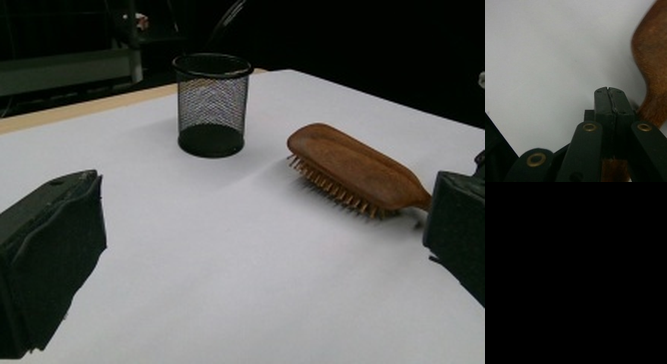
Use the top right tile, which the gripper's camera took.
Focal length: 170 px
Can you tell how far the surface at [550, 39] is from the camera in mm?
About 145 millimetres from the camera.
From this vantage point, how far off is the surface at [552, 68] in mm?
Approximately 138 millimetres.
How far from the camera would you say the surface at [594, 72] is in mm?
I'd say 132 millimetres.
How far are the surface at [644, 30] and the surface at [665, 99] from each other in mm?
Roughly 37 millimetres in a straight line.
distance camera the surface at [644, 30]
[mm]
It's roughly 81 millimetres from the lens.
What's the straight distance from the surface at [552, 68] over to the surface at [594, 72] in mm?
Straight line: 35 millimetres.
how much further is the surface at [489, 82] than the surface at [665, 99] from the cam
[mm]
That's about 67 millimetres.
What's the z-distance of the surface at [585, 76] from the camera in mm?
About 132 millimetres.
